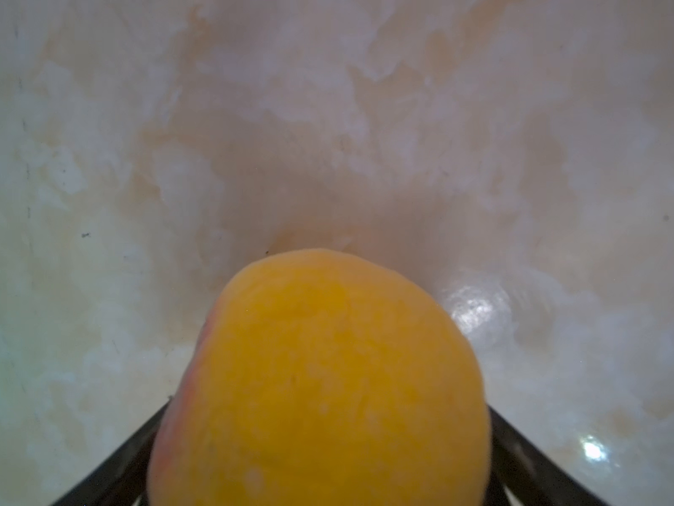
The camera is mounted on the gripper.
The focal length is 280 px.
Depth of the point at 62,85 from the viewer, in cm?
The camera is 9.9 centimetres from the point at 62,85.
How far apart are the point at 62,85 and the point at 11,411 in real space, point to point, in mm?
Approximately 150 millimetres.
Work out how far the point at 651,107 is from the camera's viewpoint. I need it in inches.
It's 3.7 inches away.
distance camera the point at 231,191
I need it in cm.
Approximately 10.4 centimetres.
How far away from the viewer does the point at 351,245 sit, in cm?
That's 10.8 centimetres.
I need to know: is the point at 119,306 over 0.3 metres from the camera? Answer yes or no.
no
